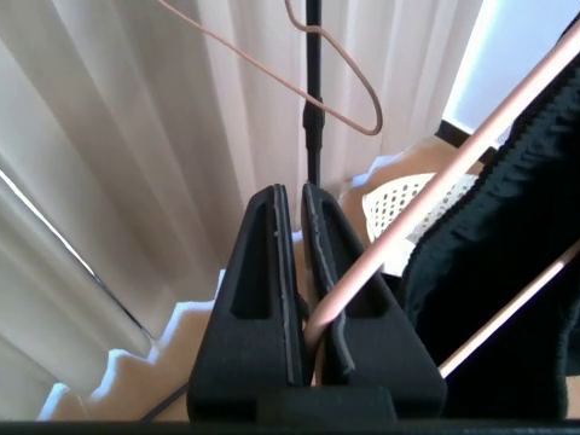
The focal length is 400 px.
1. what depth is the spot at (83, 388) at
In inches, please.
about 42.8 inches
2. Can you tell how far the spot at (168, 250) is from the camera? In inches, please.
about 40.2 inches
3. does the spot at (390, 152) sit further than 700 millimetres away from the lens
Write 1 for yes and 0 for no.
1
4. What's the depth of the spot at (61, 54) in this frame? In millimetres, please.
about 592 millimetres
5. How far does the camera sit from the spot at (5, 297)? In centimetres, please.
about 74.5 centimetres
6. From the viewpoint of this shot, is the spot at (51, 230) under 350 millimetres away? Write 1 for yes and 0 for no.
0
